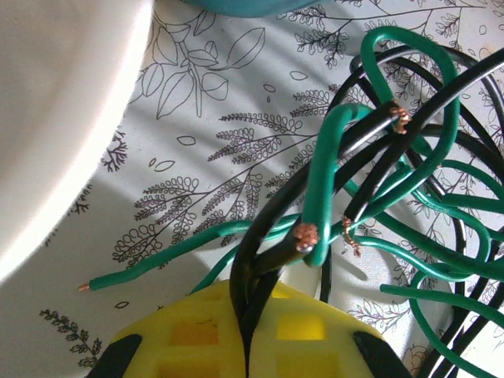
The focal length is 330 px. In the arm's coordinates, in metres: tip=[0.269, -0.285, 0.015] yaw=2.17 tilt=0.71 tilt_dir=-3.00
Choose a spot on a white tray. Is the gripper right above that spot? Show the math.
White tray: at (47, 104)
Going straight down, the gripper lands at: (242, 295)
Error right in the image: about -0.054 m
Error up in the image: about 0.052 m
Image right, in the arm's axes = (cos(yaw), sin(yaw)) = (cos(2.17), sin(2.17)) = (-0.564, 0.826)
Image up, in the arm's axes = (-sin(yaw), cos(yaw)) = (-0.826, -0.564)
Move = error right * image right + error up * image up = -0.054 * (-0.564, 0.826) + 0.052 * (-0.826, -0.564) = (-0.012, -0.074) m
Target = tip + move = (0.269, -0.285) + (-0.012, -0.074) = (0.257, -0.359) m
Distance to move = sqrt((-0.012)^2 + (-0.074)^2) = 0.075 m
Lined up (within 0.02 m)? 0.075 >= 0.02, so no
